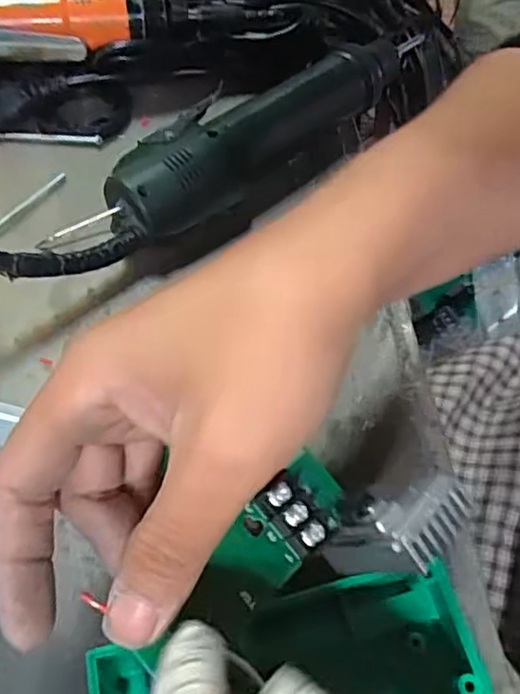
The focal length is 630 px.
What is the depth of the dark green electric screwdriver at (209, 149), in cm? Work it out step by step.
Edge pixels: (41, 248), (423, 34)
Actual size across the view ≈ 25.1 cm
Apparent size = √((423 - 41)² + (248 - 34)²) = 438 px
Depth = focal length × actual size / apparent size = 630 × 25.1 / 438 = 36.1 cm
